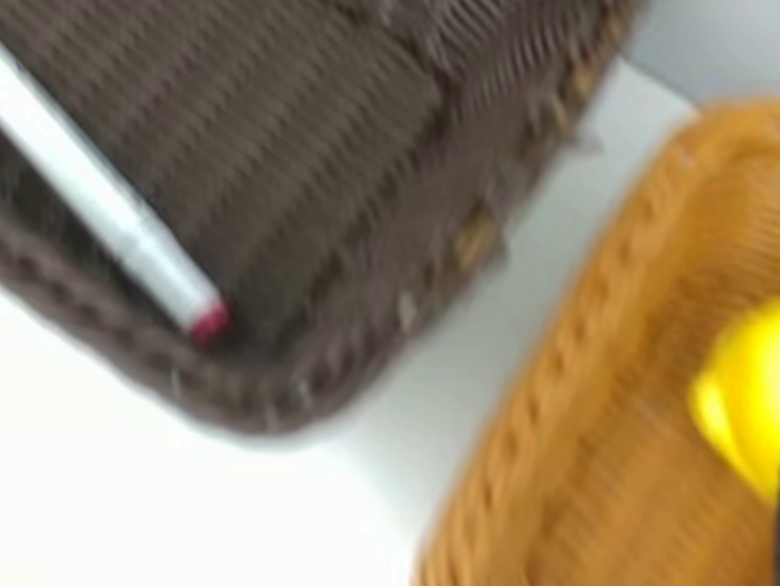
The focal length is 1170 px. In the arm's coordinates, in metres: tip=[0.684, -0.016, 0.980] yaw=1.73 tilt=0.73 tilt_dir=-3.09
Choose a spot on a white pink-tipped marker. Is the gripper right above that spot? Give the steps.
White pink-tipped marker: pixel (65, 160)
Going straight down, the gripper lands at: (227, 553)
Error right in the picture ≈ -0.056 m
Error up in the picture ≈ 0.123 m
Picture right, in the arm's axes = (cos(yaw), sin(yaw)) = (cos(1.73), sin(1.73)) = (-0.159, 0.987)
Picture up, in the arm's axes = (-sin(yaw), cos(yaw)) = (-0.987, -0.159)
Move = error right × picture right + error up × picture up = -0.056 × (-0.159, 0.987) + 0.123 × (-0.987, -0.159) = (-0.112, -0.075) m
Goal = tip + move = (0.684, -0.016) + (-0.112, -0.075) = (0.572, -0.091) m
Length of the move = √((-0.112)² + (-0.075)²) = 0.135 m
Lined up (within 0.02 m)? 0.135 ≥ 0.02, so no
